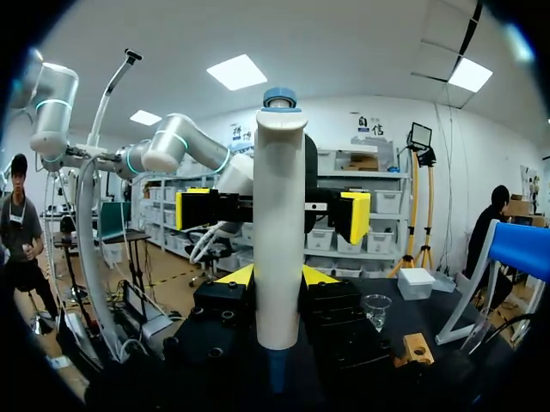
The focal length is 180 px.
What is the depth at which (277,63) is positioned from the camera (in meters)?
1.70

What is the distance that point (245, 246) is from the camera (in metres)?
2.50

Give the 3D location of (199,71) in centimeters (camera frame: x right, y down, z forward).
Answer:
(-103.4, -169.1, 176.9)

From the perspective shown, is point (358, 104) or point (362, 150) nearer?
point (362, 150)

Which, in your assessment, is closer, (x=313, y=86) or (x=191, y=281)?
(x=191, y=281)

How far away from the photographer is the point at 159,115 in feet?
9.31

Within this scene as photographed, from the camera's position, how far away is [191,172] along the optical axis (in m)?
2.50

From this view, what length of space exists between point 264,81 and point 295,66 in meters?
0.54

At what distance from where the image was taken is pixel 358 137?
2149 millimetres

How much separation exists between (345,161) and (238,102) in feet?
6.47

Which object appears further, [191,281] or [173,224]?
[173,224]

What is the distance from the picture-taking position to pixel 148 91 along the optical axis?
1958mm

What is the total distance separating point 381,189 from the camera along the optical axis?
1.98 metres

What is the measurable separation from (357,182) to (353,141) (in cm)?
57.4

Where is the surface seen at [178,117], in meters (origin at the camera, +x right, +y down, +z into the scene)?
(-0.313, -0.260, 0.461)

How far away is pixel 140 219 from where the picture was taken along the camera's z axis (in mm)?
3543

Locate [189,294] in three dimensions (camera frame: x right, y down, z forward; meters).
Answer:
(-0.955, 1.013, 1.583)

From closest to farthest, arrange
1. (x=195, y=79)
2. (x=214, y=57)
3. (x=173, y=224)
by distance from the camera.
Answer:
(x=214, y=57) < (x=195, y=79) < (x=173, y=224)

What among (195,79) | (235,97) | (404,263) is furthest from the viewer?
(235,97)

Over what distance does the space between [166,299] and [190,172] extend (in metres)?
1.83

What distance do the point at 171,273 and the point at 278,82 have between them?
2972 mm

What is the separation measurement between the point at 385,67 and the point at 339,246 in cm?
214.6

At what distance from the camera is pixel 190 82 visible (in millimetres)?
1985
